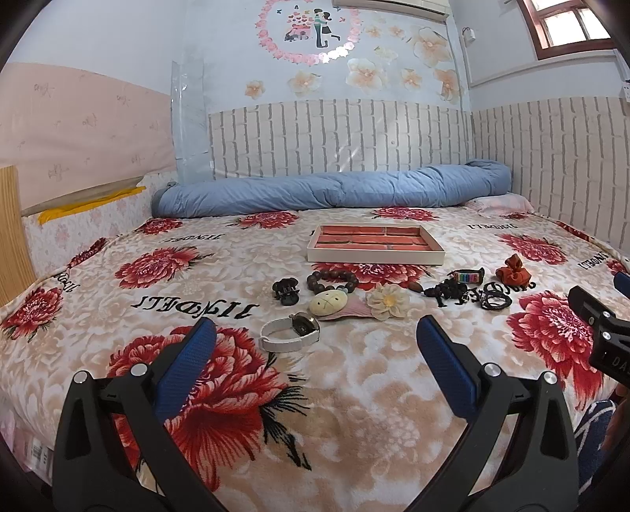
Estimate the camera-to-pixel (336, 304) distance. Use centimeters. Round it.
35

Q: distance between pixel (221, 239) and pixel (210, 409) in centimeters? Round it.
65

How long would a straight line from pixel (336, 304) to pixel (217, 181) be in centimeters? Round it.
113

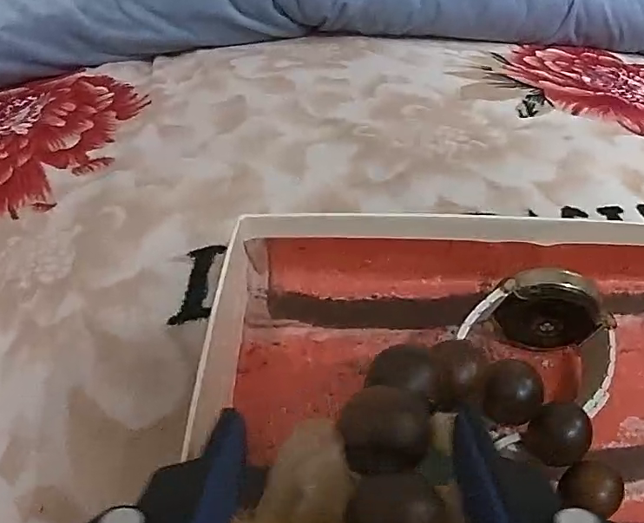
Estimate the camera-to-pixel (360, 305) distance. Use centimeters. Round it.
22

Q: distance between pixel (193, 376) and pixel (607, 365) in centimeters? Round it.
15

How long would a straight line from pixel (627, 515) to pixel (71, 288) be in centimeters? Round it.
25

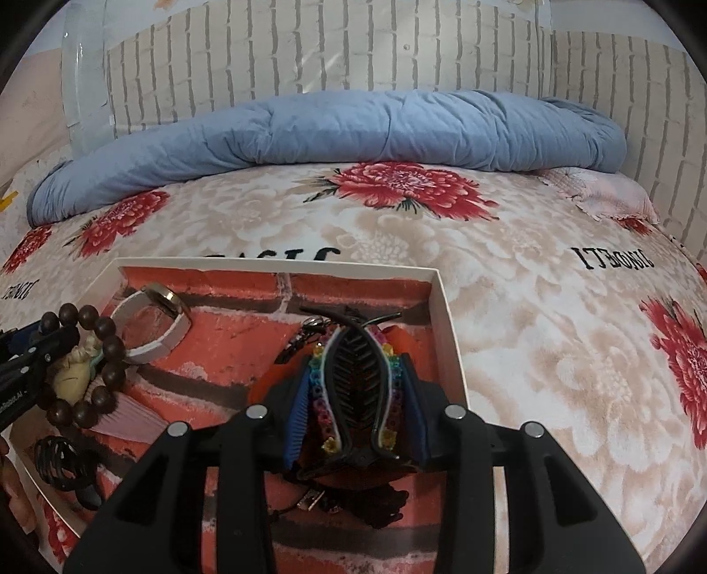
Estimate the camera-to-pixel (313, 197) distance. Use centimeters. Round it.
38

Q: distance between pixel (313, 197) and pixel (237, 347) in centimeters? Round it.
27

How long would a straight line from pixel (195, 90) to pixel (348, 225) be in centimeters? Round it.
94

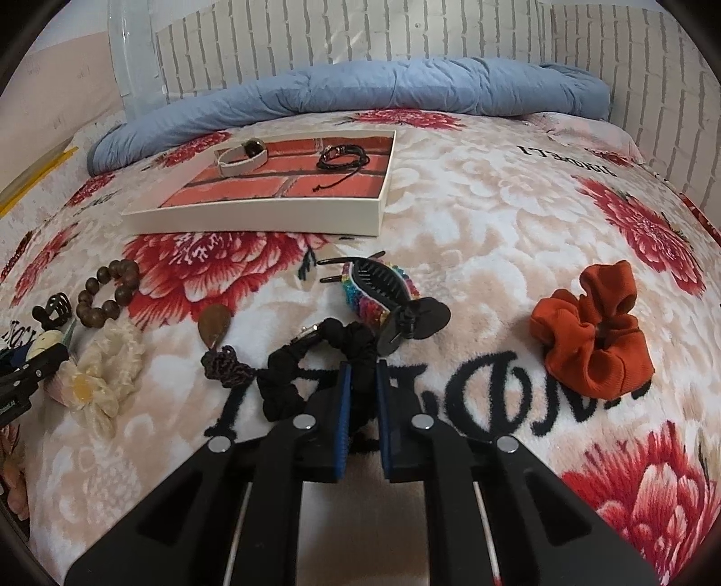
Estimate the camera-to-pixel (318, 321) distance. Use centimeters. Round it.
17

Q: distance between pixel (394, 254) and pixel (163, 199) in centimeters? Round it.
36

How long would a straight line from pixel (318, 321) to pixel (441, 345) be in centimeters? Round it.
8

